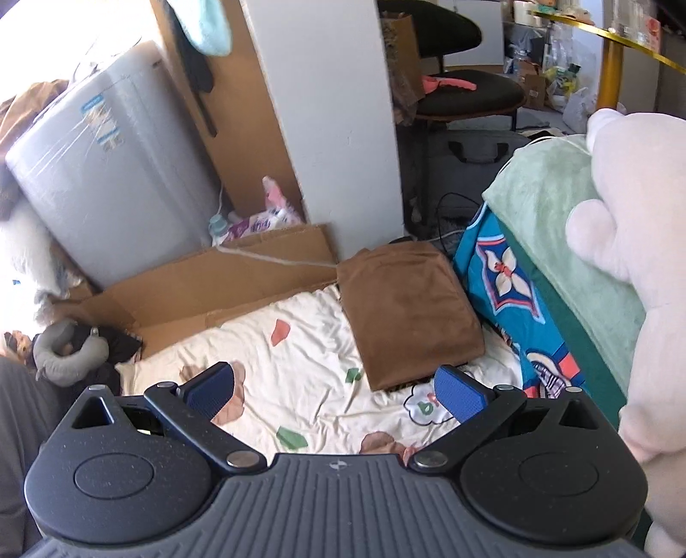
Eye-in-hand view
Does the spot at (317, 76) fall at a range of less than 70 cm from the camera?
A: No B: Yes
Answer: B
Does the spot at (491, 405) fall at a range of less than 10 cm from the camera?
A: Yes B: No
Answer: A
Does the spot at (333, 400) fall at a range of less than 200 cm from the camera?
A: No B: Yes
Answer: B
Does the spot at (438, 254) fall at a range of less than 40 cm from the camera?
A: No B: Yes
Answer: A
